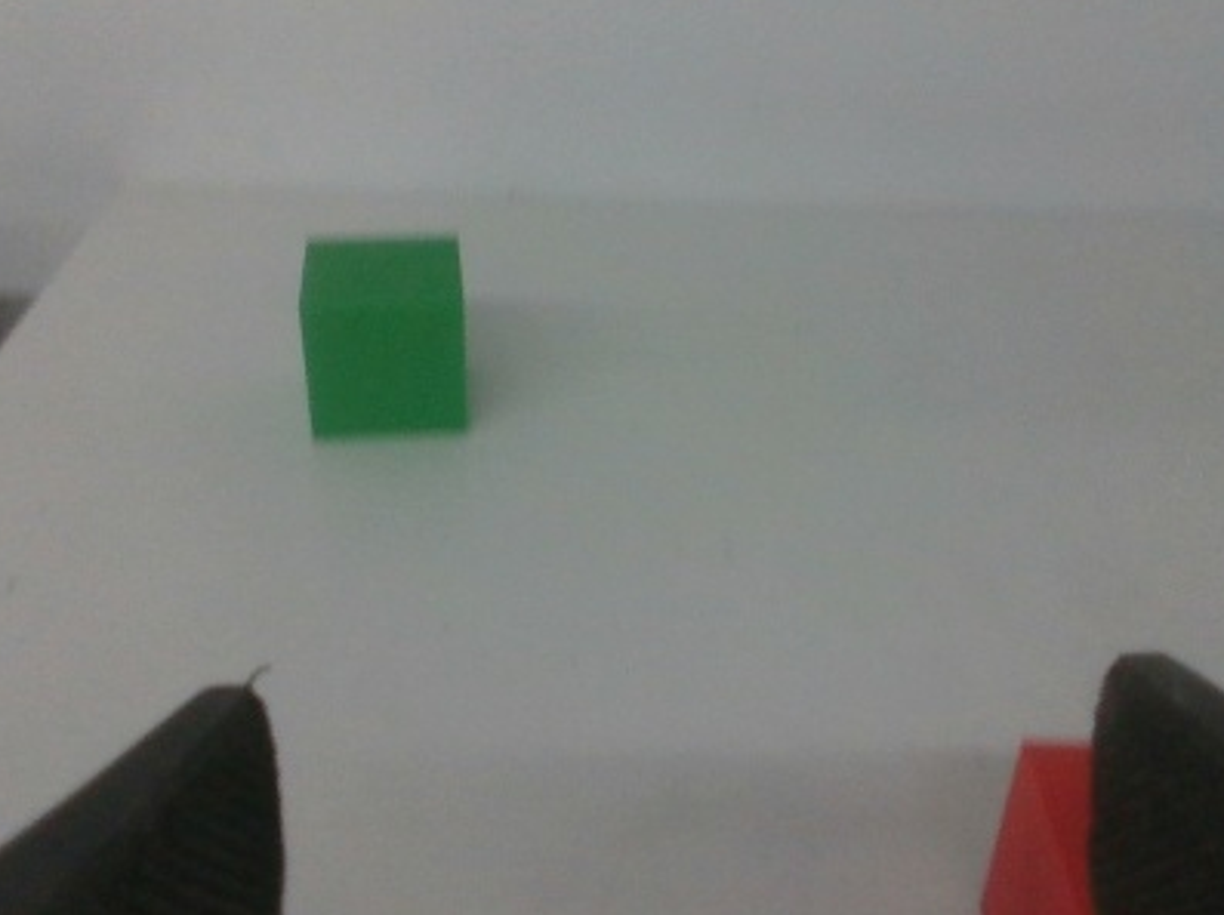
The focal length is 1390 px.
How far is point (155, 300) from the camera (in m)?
0.525
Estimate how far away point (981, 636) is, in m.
0.378
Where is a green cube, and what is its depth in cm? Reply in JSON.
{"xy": [377, 281], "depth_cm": 44.0}
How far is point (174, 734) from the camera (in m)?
0.103
